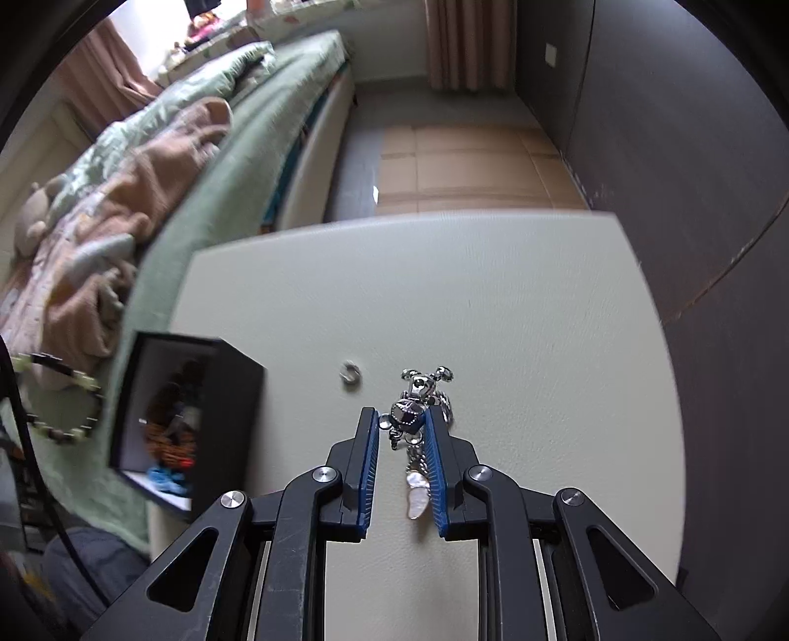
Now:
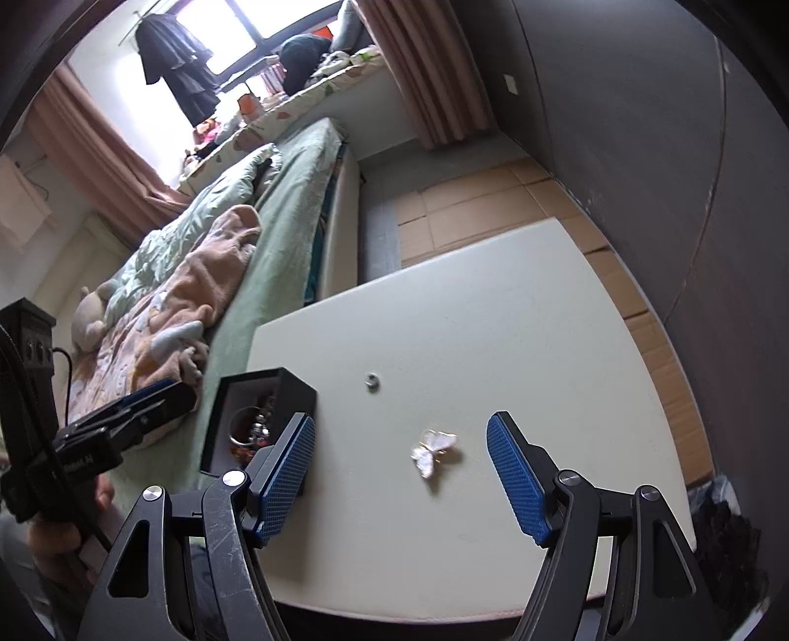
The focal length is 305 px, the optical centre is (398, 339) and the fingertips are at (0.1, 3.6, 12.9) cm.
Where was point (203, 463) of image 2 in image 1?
[113, 446]
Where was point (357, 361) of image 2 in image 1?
[333, 336]
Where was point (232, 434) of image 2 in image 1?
[145, 413]
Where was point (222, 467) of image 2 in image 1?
[137, 459]
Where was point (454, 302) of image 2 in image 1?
[477, 281]
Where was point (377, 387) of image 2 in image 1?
[357, 385]
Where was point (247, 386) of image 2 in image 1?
[171, 347]
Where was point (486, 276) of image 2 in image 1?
[522, 258]
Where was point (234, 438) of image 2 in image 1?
[148, 419]
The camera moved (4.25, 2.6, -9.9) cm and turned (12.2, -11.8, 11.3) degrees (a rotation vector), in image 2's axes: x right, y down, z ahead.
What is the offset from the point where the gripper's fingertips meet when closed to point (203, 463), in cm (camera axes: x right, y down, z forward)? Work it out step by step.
Match in image 1: (113, 446)
Lens distortion: too large to triangulate
Depth by eye ≈ 25.1 cm
Right of the camera ≈ -20.3 cm
Down from the camera ≈ 12.9 cm
Offset = (right, down, depth) - fingertips = (-20.3, 12.9, 25.1) - (0.1, 3.6, 12.9) = (-20.4, 9.3, 12.2) cm
Between the fingers? no
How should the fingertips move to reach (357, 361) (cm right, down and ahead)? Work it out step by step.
Match in image 1: (333, 336)
Lens distortion: small
Corrected for the turn = (333, 336) rotated by (-12.2, 11.8, -11.3) degrees = (403, 408)
Shift in y = 408 - 361 = 47 px
Pixels from centre = 408 - 339 = 69 px
Depth = (focal length · move down - pixels from centre · move ahead) / shift = (305 · 2.6 - 69 · (-9.9)) / 47 = (793 - (-683.1)) / 47 = 1476.1 / 47 = 31.4 cm
Right of the camera = (x - centre x) · depth / focal length = (357 - 398) · 31.4 / 305 = -4.2 cm
Down from the camera = (y - centre y) · depth / focal length = (361 - 339) · 31.4 / 305 = 2.3 cm
Offset = (right, down, depth) - fingertips = (-4.2, 2.3, 31.4) - (0.1, 3.6, 12.9) = (-4.3, -1.3, 18.5) cm
Between the fingers? no
